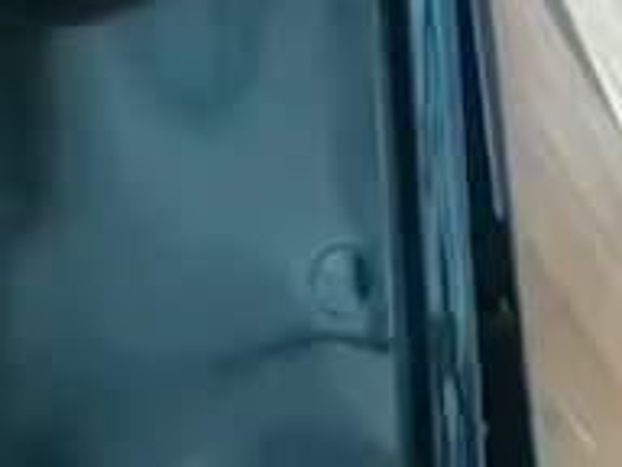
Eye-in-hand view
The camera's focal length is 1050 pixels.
Camera-to-pixel column 506, row 59 range? Use a full sentence. -> The camera sees pixel column 506, row 59 at a depth of 181 millimeters.
Camera-to-pixel column 370, row 374 range? Use a full sentence. -> The camera sees pixel column 370, row 374 at a depth of 159 millimeters.
Camera-to-pixel column 322, row 231 range? Use a full sentence. -> The camera sees pixel column 322, row 231 at a depth of 164 millimeters.
Camera-to-pixel column 231, row 283 range? Use a full sentence. -> The camera sees pixel column 231, row 283 at a depth of 166 millimeters.
Camera-to-pixel column 34, row 254 range? Use a full sentence. -> The camera sees pixel column 34, row 254 at a depth of 173 millimeters.
Camera-to-pixel column 186, row 277 range? Use a full sentence. -> The camera sees pixel column 186, row 277 at a depth of 168 millimeters.
Measure the straight-line distance from pixel column 231, row 283 to pixel column 370, row 374. Use a full sentence. -> Measured point to point, pixel column 231, row 283 and pixel column 370, row 374 are 26 millimeters apart.
